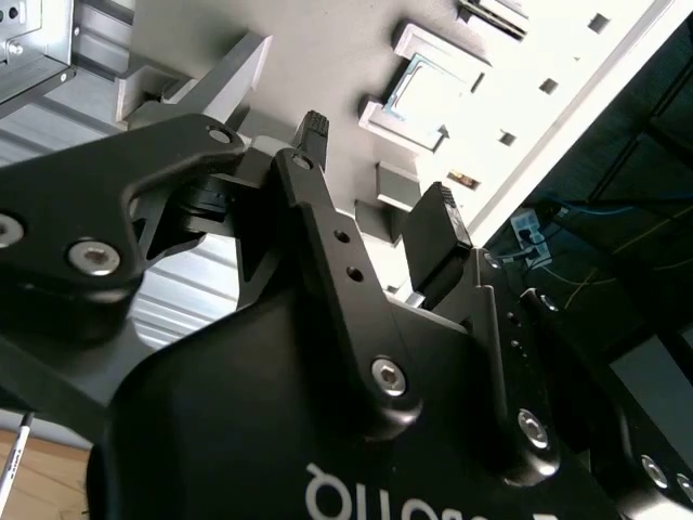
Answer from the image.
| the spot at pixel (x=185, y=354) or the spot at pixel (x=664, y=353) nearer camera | spot at pixel (x=185, y=354) |
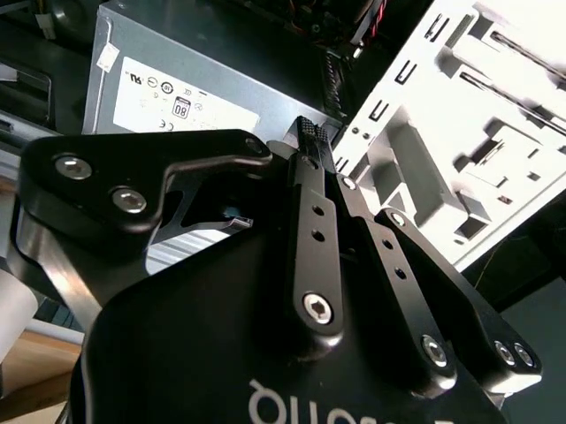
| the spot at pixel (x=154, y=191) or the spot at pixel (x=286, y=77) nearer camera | spot at pixel (x=154, y=191) |
